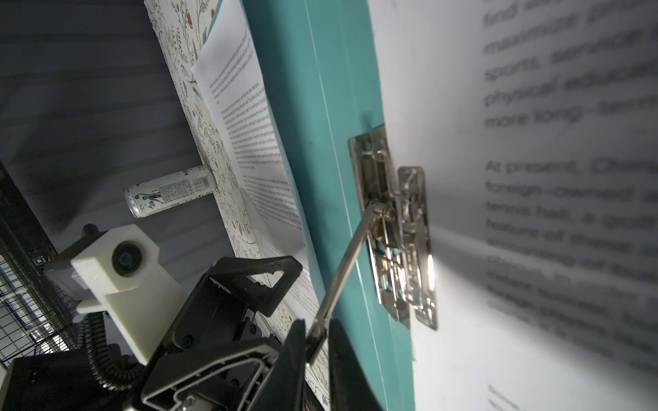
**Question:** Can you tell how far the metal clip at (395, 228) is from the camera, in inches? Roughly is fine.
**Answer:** 4 in

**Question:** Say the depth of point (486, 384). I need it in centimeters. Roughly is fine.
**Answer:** 9 cm

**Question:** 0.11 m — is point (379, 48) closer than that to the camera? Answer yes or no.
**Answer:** Yes

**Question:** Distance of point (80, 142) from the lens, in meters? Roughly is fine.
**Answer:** 0.45 m

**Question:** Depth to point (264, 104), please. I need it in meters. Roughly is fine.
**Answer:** 0.17 m

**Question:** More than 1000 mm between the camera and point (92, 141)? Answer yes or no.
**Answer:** No

